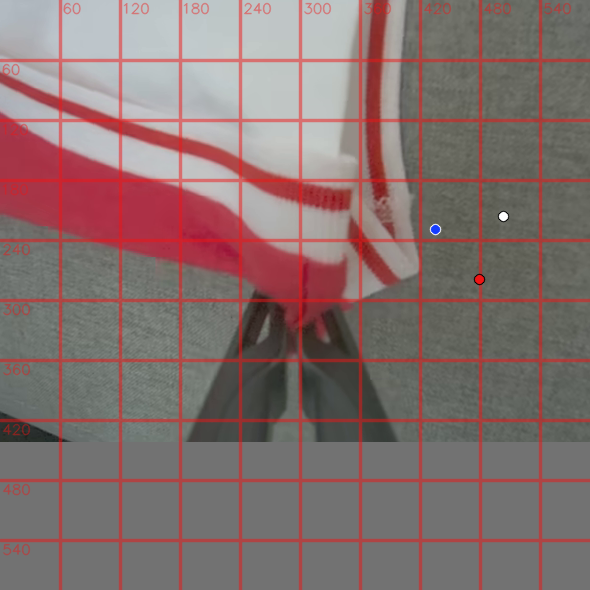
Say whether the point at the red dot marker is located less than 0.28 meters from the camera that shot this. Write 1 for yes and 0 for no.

1

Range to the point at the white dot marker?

Looking through the camera, the point at the white dot marker is about 0.112 meters away.

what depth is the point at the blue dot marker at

The distance between the camera and the point at the blue dot marker comes out to 0.118 meters.

